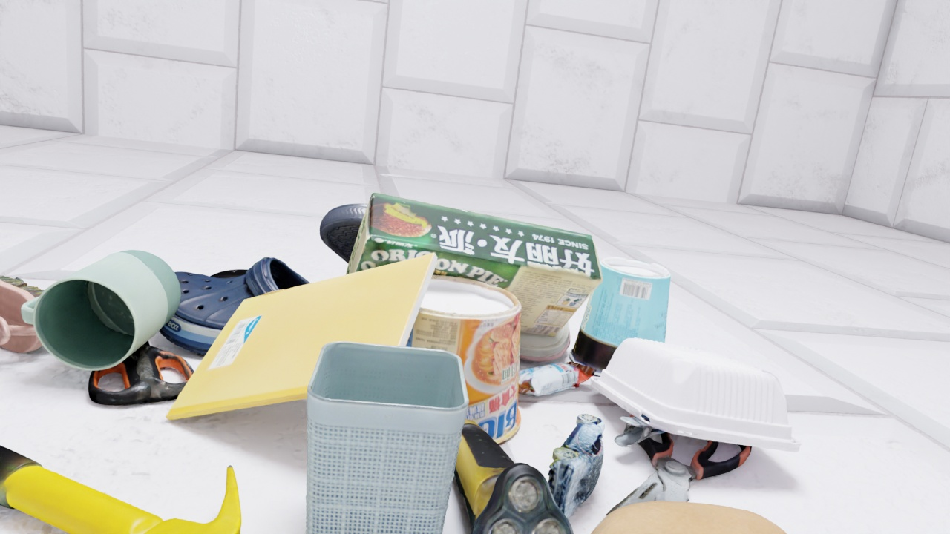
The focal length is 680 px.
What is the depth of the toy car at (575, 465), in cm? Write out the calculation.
Edge pixels: (592, 415), (566, 516)
True size ≈ 7.7 cm
Apparent size = √((592 - 566)² + (516 - 415)²) = 104 px
Depth = focal length × true size / apparent size = 680 × 7.7 / 104 = 50.3 cm
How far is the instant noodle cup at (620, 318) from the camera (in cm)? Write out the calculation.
Edge pixels: (605, 258), (605, 368)
True size ≈ 12.5 cm
Apparent size = 368 - 258 = 110 px
Depth = focal length × true size / apparent size = 680 × 12.5 / 110 = 77.3 cm
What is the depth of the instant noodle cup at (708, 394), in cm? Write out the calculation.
Edge pixels: (591, 381), (790, 426)
True size ≈ 18.6 cm
Apparent size = √((790 - 591)² + (426 - 381)²) = 204 px
Depth = focal length × true size / apparent size = 680 × 18.6 / 204 = 62.0 cm
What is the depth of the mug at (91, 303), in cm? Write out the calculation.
Edge pixels: (47, 351), (170, 267)
True size ≈ 13.1 cm
Apparent size = √((170 - 47)² + (351 - 267)²) = 149 px
Depth = focal length × true size / apparent size = 680 × 13.1 / 149 = 59.8 cm
